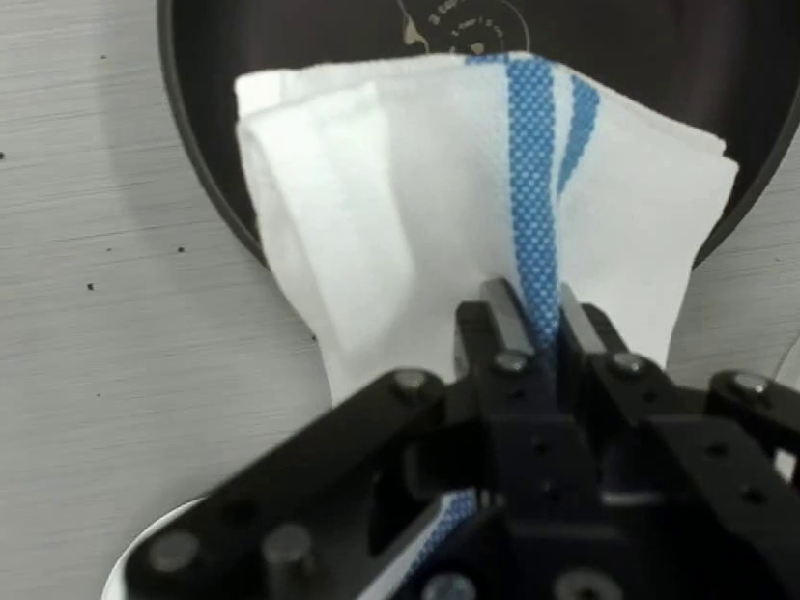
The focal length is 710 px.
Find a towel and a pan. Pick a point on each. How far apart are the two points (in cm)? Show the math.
Towel: pixel (433, 204), depth ~ 16.4 cm
Pan: pixel (595, 1), depth ~ 36.9 cm
Gap in the image plane ~ 15.4 cm
Depth gap = 36.9 - 16.4 = 20.5 cm
Total distance = sqrt(gap in the image plane**2 + depth gap**2) = sqrt(15.4**2 + 20.5**2) = 25.6 cm
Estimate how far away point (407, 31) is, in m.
0.367
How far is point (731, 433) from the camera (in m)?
0.102
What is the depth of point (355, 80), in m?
0.174
